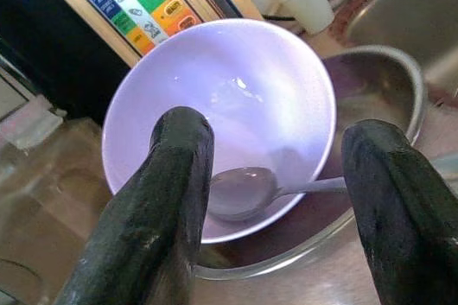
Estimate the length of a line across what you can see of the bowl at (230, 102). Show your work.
Physical size ≈ 14.3 cm
Edge pixels: (108, 110), (334, 96)
Apparent size = √((334 − 108)² + (110 − 96)²) = 226 px
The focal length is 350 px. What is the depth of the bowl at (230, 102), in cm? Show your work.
Depth = focal length × physical size ÷ apparent size = 350 × 14.3 ÷ 226 = 22.1 cm
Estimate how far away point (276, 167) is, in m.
0.225
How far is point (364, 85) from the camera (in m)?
0.234
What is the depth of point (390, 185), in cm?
7.2
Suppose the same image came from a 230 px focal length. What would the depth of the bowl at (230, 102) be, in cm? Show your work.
Depth = focal length × physical size ÷ apparent size = 230 × 14.3 ÷ 226 = 14.6 cm
